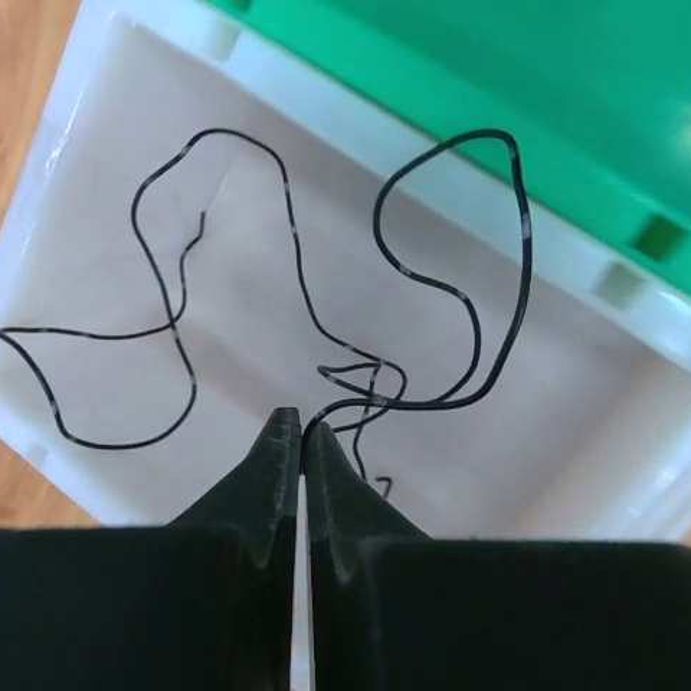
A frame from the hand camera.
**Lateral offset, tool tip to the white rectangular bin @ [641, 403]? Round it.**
Approximately 0.09 m to the right.

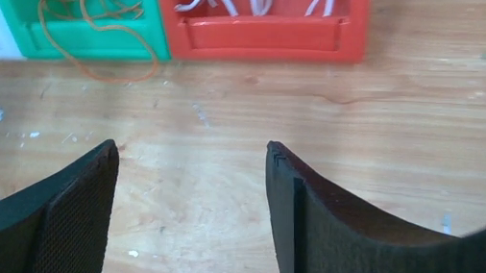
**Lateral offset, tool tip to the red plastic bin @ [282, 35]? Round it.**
Approximately 0.05 m to the right.

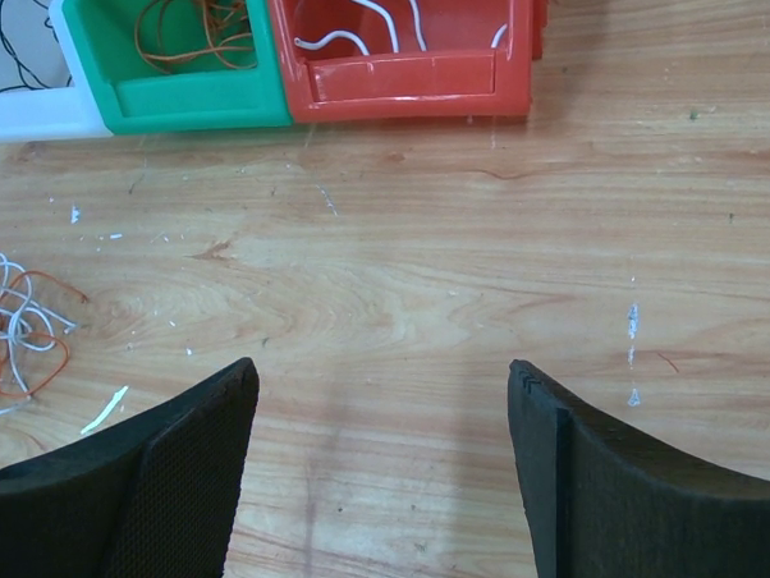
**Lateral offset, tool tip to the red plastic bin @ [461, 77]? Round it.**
Approximately 0.03 m to the right.

